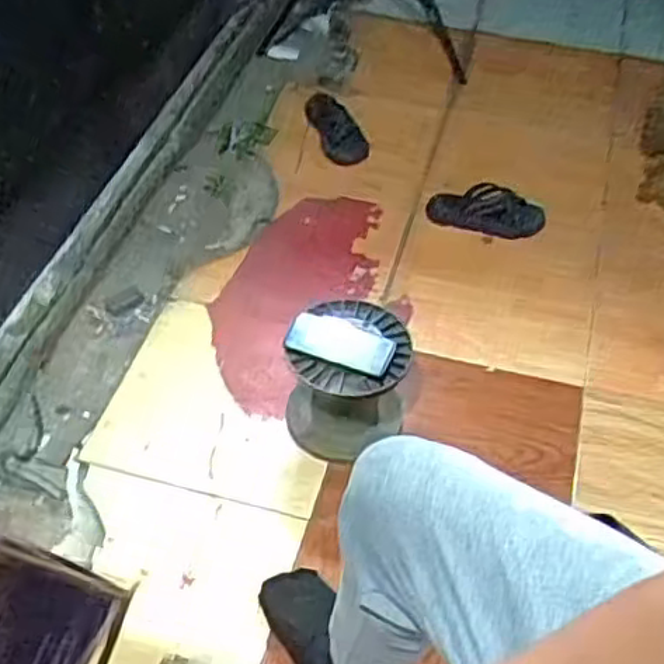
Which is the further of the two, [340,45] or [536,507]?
[340,45]

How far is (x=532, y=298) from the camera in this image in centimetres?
156.8

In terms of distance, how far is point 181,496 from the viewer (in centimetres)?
130.0

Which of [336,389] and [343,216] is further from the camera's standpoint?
[343,216]

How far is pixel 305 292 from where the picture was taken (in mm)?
1669

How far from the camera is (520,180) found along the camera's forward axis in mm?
1756

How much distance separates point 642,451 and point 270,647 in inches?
26.75

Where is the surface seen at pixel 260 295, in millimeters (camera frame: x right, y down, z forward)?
(-142, -72, 1661)

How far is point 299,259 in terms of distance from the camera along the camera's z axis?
171.7cm

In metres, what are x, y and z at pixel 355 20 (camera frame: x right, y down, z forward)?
(0.062, -0.797, 2.199)

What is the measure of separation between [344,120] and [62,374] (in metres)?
0.843

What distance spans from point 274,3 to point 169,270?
2.684 ft

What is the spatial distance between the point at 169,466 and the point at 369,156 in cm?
86.8

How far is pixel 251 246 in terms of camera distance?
1747 millimetres

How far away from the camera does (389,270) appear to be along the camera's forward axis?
1632 millimetres

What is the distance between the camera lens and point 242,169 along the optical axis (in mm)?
1902

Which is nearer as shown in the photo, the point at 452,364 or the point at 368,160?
the point at 452,364

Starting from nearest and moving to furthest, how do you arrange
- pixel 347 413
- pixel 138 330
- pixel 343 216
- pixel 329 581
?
1. pixel 329 581
2. pixel 347 413
3. pixel 138 330
4. pixel 343 216

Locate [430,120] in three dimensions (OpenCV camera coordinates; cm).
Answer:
(21.7, -46.6, 186.7)

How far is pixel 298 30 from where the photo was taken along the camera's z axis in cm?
215.3

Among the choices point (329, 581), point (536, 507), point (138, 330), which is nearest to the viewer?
point (536, 507)

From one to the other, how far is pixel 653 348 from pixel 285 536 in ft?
2.445

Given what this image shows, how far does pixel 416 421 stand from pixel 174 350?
0.464 metres
